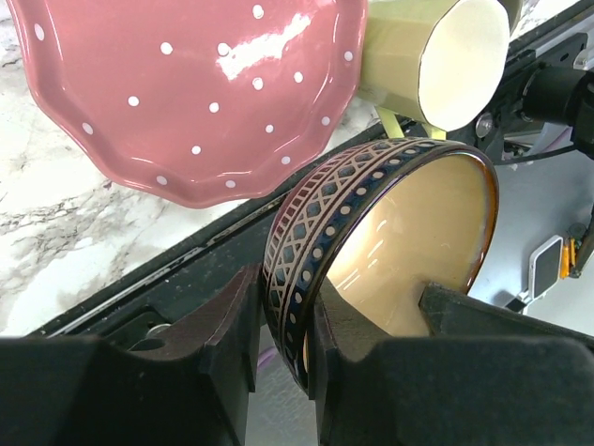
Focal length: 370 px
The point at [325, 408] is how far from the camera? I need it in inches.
About 2.8 inches.
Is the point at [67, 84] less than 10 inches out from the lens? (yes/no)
Yes.
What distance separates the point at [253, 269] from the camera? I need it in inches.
About 5.3 inches.
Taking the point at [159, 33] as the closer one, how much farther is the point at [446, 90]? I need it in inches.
About 2.2 inches.
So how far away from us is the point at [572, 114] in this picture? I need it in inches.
About 16.0 inches.
